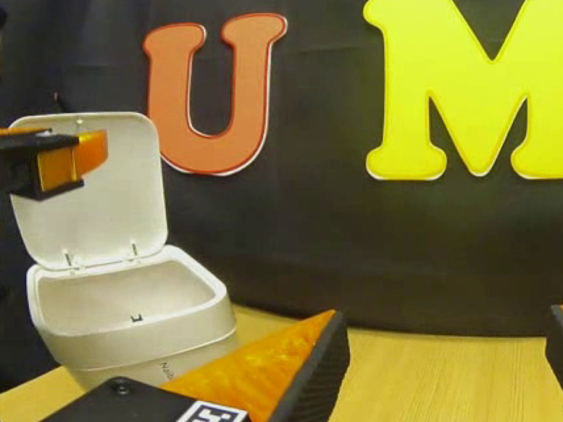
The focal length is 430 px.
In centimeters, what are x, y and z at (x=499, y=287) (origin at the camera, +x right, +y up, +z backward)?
(33.8, -15.5, -61.4)

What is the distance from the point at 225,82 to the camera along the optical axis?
2.436ft

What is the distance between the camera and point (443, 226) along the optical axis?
0.613m

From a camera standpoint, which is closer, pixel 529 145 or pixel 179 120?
pixel 529 145

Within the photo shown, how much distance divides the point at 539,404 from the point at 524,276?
24.2 cm

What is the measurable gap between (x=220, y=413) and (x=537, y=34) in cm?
61.7

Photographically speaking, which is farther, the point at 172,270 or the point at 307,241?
the point at 307,241

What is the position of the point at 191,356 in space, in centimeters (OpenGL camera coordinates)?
(-10.6, -17.0, -41.1)

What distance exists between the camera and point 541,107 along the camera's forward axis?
1.596 feet

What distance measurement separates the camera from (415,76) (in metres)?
0.569

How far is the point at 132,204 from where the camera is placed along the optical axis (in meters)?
0.519

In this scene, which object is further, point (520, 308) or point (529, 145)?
point (520, 308)

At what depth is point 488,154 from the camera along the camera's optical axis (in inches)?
21.48

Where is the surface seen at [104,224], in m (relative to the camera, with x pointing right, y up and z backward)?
(-0.229, -0.029, -0.505)

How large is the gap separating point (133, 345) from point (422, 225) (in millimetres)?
464

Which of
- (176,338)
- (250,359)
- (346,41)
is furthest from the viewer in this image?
(346,41)

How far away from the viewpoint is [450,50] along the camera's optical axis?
532 mm

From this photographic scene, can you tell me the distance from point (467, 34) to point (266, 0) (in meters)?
0.372

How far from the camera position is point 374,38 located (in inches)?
23.06

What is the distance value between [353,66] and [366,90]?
4.9 centimetres

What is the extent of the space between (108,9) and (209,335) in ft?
2.919

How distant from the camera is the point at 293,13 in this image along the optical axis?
0.647 meters

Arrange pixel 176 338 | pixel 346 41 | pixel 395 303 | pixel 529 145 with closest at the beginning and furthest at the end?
pixel 176 338, pixel 529 145, pixel 346 41, pixel 395 303
